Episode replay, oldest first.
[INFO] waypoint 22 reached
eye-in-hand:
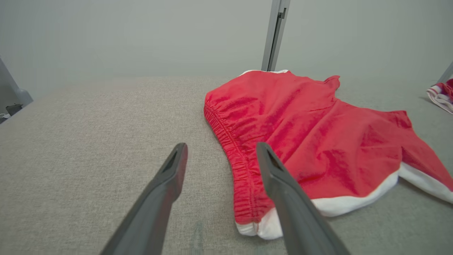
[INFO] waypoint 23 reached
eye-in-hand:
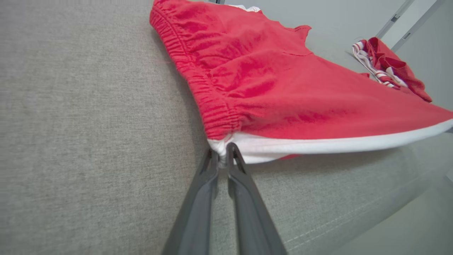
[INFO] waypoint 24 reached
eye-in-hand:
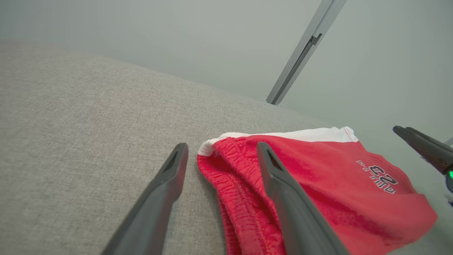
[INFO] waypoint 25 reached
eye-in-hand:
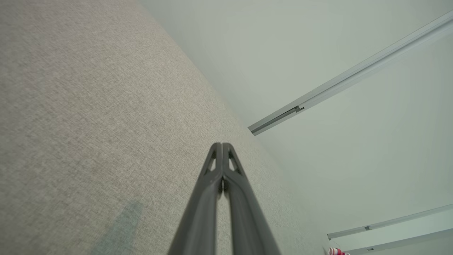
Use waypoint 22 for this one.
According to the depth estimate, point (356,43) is 0.72 meters from the camera.
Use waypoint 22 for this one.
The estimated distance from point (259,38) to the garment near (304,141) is 0.60 meters.
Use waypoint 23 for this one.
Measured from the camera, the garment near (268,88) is 0.17 meters away.
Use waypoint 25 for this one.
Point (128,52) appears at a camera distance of 0.23 meters.
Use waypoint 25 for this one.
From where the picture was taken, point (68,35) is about 0.17 meters away.
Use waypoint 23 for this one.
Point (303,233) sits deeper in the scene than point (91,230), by 0.04 meters.
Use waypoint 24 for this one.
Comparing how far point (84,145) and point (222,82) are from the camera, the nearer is point (84,145).
